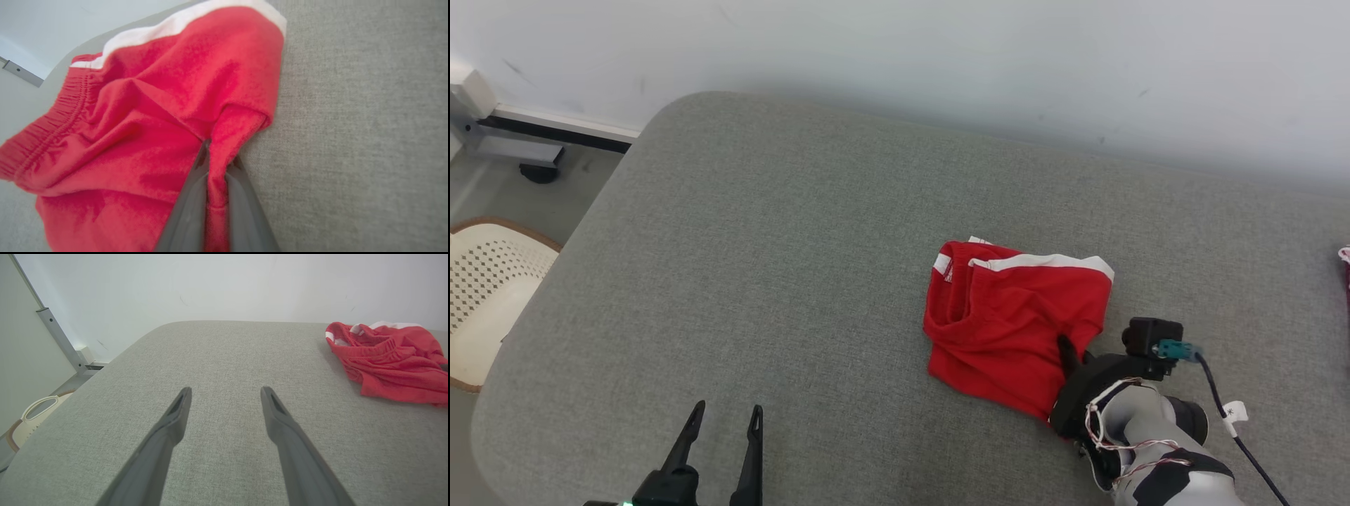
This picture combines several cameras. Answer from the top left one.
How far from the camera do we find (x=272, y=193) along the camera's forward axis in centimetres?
8.3

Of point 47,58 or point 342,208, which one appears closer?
point 342,208

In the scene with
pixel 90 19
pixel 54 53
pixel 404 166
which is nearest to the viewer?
pixel 404 166

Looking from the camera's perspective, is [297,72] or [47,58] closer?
[297,72]

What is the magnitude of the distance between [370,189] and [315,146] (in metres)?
0.027

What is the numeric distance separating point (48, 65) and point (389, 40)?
44.62 inches

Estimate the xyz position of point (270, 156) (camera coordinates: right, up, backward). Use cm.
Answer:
(2.4, -0.9, -8.9)

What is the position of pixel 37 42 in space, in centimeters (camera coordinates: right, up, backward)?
(-73.2, 37.6, -62.1)

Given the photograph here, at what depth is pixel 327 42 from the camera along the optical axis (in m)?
0.103

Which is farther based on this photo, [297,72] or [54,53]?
[54,53]

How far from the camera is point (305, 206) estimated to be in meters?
0.075

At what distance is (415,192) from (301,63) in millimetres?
84

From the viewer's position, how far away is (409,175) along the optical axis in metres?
0.063

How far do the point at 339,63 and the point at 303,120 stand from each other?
1.56 inches

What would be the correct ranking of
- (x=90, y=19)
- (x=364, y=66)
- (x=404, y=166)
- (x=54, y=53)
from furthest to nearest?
(x=54, y=53) > (x=90, y=19) > (x=364, y=66) > (x=404, y=166)

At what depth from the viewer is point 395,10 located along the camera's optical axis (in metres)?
0.092

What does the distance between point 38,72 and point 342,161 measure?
1.257 m

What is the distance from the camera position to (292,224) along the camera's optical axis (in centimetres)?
7.4

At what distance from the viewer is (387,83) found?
0.259ft

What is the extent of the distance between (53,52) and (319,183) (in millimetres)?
1003

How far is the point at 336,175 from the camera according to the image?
74 mm

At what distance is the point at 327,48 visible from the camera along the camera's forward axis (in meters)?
0.101

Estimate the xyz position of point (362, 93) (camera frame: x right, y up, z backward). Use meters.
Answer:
(0.068, 0.022, -0.082)
